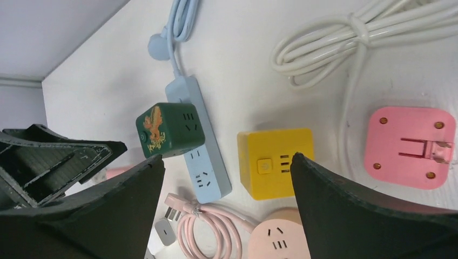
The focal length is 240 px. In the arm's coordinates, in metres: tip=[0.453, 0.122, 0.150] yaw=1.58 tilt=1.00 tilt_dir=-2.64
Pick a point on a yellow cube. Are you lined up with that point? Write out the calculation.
Yellow cube: at (268, 148)
Spot straight below the gripper: (275, 145)
Offset right in the picture ≈ -0.006 m
Offset up in the picture ≈ -0.002 m
Picture right, in the arm's axes = (cos(yaw), sin(yaw)) = (cos(1.58), sin(1.58)) = (-0.009, 1.000)
Picture up, in the arm's axes = (-sin(yaw), cos(yaw)) = (-1.000, -0.009)
Move = offset right · picture right + offset up · picture up = -0.006 · (-0.009, 1.000) + (-0.002) · (-1.000, -0.009) = (0.002, -0.006) m
Goal = tip + move = (0.453, 0.122) + (0.002, -0.006) = (0.455, 0.116) m
Length of the move = √(0.002² + (-0.006)²) = 0.006 m
Lined up (within 0.02 m)? 0.006 < 0.02, so yes
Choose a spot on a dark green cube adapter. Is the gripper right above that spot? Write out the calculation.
Dark green cube adapter: at (169, 127)
Spot straight below the gripper: (275, 145)
Offset right in the picture ≈ -0.117 m
Offset up in the picture ≈ 0.014 m
Picture right, in the arm's axes = (cos(yaw), sin(yaw)) = (cos(1.58), sin(1.58)) = (-0.009, 1.000)
Picture up, in the arm's axes = (-sin(yaw), cos(yaw)) = (-1.000, -0.009)
Move = offset right · picture right + offset up · picture up = -0.117 · (-0.009, 1.000) + 0.014 · (-1.000, -0.009) = (-0.013, -0.117) m
Goal = tip + move = (0.453, 0.122) + (-0.013, -0.117) = (0.440, 0.005) m
Length of the move = √((-0.013)² + (-0.117)²) = 0.118 m
Lined up (within 0.02 m)? 0.118 ≥ 0.02, so no
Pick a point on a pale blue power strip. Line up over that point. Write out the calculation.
Pale blue power strip: at (210, 181)
Spot straight below the gripper: (275, 145)
Offset right in the picture ≈ -0.107 m
Offset up in the picture ≈ -0.056 m
Picture right, in the arm's axes = (cos(yaw), sin(yaw)) = (cos(1.58), sin(1.58)) = (-0.009, 1.000)
Picture up, in the arm's axes = (-sin(yaw), cos(yaw)) = (-1.000, -0.009)
Move = offset right · picture right + offset up · picture up = -0.107 · (-0.009, 1.000) + (-0.056) · (-1.000, -0.009) = (0.057, -0.106) m
Goal = tip + move = (0.453, 0.122) + (0.057, -0.106) = (0.510, 0.016) m
Length of the move = √(0.057² + (-0.106)²) = 0.120 m
Lined up to begin with (within 0.02 m)? 0.120 ≥ 0.02, so no
